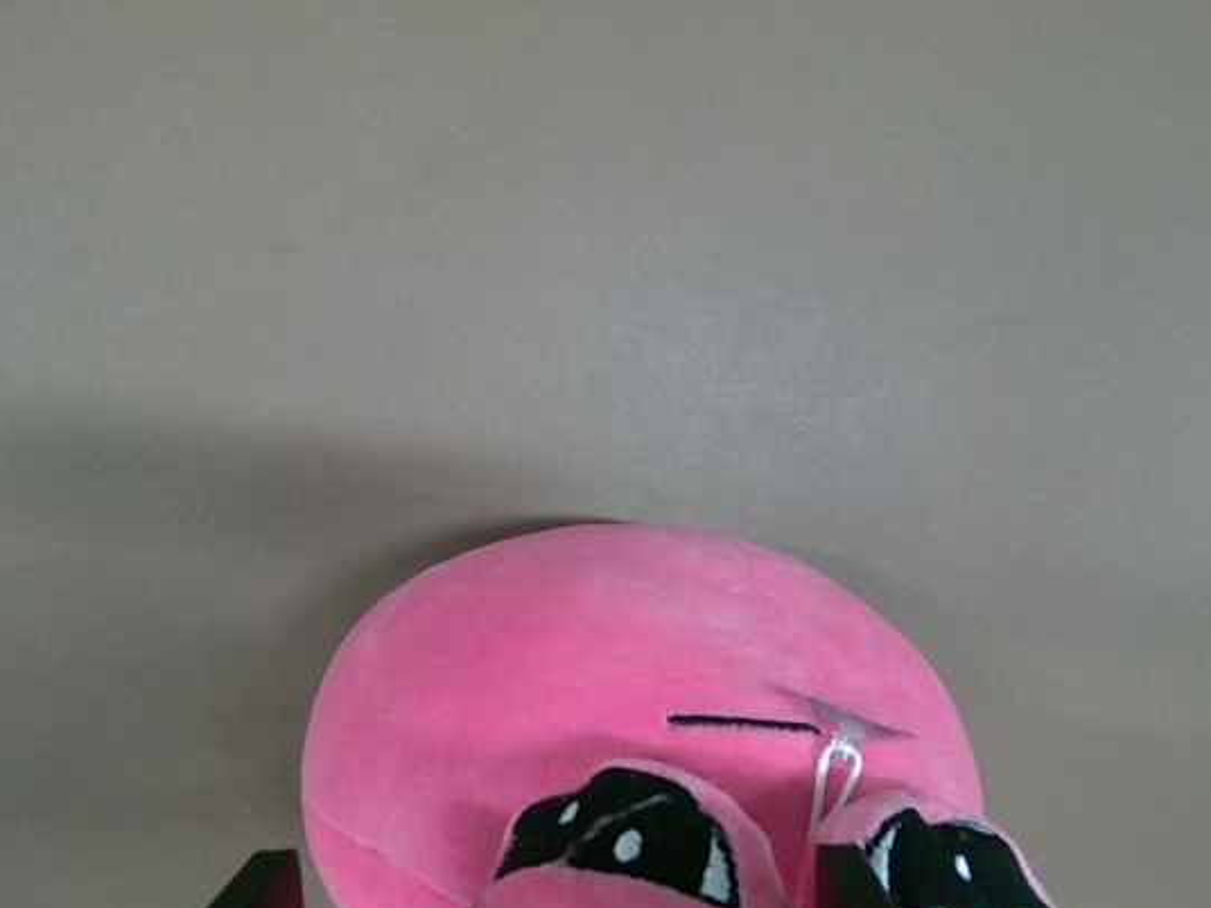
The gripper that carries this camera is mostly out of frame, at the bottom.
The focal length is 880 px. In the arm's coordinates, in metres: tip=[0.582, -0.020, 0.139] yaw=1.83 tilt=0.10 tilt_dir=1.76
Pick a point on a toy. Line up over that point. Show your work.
Toy: at (590, 744)
Where the gripper would land: (559, 863)
Offset right in the image: about 0.007 m
Offset up in the image: about 0.017 m
Image right, in the arm's axes = (cos(yaw), sin(yaw)) = (cos(1.83), sin(1.83)) = (-0.256, 0.967)
Image up, in the arm's axes = (-sin(yaw), cos(yaw)) = (-0.967, -0.256)
Move = offset right * image right + offset up * image up = 0.007 * (-0.256, 0.967) + 0.017 * (-0.967, -0.256) = (-0.018, 0.002) m
New position = tip + move = (0.582, -0.020) + (-0.018, 0.002) = (0.564, -0.018) m
Length of the move = sqrt((-0.018)^2 + 0.002^2) = 0.018 m
Lined up before moving (within 0.02 m)? 0.018 < 0.02, so yes
